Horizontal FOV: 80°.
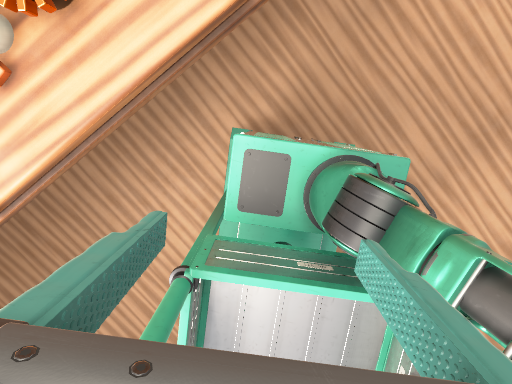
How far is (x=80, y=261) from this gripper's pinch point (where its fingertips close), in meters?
0.111

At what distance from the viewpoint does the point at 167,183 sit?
1500 mm

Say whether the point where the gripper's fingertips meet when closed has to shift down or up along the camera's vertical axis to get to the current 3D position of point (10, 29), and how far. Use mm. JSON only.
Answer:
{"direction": "up", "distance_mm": 316}

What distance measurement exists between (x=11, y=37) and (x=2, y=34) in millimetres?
19

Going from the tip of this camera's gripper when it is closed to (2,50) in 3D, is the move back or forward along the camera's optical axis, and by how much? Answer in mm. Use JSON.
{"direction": "forward", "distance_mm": 332}

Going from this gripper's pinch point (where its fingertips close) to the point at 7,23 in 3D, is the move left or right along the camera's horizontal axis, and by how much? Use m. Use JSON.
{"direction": "left", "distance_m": 0.433}

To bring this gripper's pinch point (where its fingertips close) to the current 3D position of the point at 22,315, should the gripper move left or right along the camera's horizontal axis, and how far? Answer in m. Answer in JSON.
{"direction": "left", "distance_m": 0.072}

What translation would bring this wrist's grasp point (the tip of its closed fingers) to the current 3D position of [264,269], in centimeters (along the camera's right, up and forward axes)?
(1.1, -10.5, 34.2)

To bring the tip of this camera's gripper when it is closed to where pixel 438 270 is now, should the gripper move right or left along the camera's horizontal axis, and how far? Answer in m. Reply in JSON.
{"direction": "right", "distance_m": 0.208}

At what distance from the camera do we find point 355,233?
0.461 meters

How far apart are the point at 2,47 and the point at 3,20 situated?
44 millimetres

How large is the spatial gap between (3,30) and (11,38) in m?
0.019

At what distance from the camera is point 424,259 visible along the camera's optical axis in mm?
376

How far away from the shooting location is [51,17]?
1.744 ft

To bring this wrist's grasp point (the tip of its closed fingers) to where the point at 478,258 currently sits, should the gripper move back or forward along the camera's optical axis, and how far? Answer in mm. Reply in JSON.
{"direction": "forward", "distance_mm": 123}

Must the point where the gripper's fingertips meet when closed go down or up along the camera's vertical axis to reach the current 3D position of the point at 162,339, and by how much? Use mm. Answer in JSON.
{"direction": "down", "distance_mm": 146}

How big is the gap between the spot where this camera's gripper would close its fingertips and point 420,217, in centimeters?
28.7

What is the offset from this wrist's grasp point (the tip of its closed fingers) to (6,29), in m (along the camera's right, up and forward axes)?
(-0.431, 0.312, 0.318)

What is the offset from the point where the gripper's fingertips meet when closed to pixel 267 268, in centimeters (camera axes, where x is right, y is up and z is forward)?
(1.7, -10.5, 34.8)

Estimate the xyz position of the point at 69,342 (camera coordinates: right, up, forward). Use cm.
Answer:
(-4.2, -3.4, 6.8)
